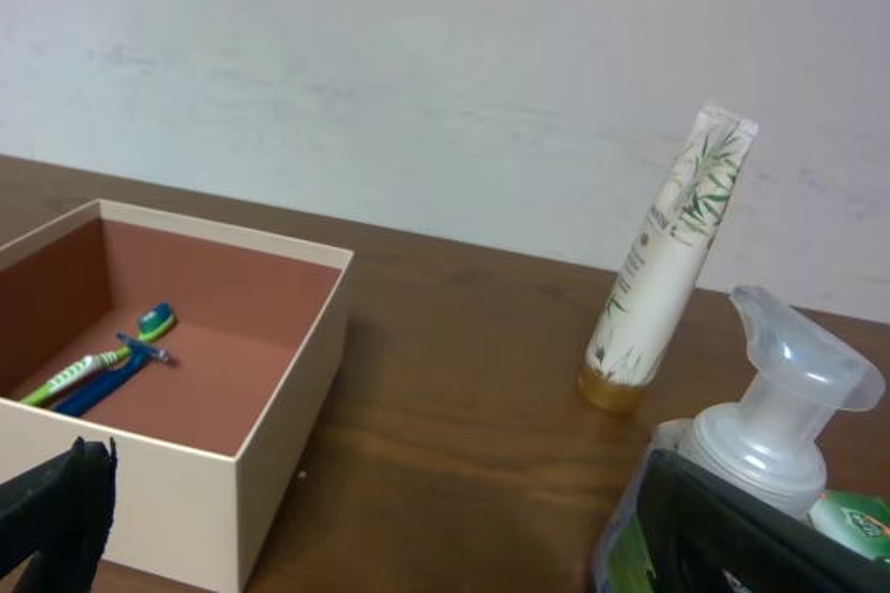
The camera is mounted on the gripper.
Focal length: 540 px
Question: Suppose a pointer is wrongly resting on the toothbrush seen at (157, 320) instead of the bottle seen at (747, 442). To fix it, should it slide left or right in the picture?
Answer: right

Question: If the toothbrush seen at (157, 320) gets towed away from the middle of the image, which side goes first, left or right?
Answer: left

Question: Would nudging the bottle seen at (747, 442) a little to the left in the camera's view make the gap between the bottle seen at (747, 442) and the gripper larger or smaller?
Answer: smaller

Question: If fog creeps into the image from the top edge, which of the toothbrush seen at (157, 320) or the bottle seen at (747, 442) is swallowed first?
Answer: the toothbrush

